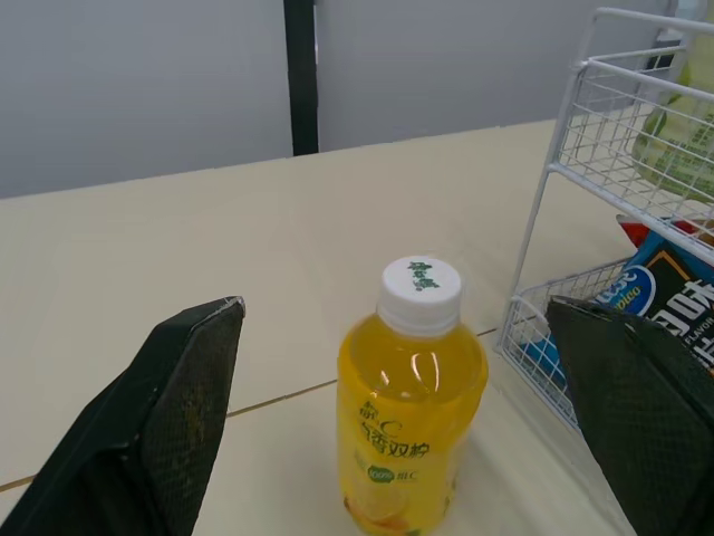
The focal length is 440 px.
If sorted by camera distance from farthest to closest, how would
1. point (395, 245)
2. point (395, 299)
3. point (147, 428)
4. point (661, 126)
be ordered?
point (395, 245) > point (661, 126) > point (395, 299) > point (147, 428)

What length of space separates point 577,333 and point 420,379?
8.2 centimetres

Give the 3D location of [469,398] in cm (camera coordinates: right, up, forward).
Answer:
(4.3, -4.9, 17.0)

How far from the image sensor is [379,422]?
17.0 cm

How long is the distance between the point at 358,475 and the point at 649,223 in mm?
176

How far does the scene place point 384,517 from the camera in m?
0.214

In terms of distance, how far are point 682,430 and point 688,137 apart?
0.223 meters

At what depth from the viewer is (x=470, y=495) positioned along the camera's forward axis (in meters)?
0.256

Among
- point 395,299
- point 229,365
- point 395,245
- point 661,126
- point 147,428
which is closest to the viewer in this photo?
point 147,428

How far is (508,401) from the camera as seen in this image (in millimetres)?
299

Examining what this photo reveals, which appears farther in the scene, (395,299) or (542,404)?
(542,404)

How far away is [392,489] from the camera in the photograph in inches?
7.72

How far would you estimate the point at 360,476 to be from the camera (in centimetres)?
19.9

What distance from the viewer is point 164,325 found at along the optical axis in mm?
77

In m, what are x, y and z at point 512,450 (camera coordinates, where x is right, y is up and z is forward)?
(0.096, -0.112, 0.271)

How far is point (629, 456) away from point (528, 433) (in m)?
0.229

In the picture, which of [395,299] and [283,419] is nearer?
[395,299]

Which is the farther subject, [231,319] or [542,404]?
[542,404]

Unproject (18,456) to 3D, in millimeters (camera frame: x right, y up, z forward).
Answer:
(-209, -114, 267)

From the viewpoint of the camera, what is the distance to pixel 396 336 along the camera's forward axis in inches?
6.58

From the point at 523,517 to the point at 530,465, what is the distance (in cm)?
2.9

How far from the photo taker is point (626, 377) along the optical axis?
0.073 meters

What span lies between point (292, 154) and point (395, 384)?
0.652 m
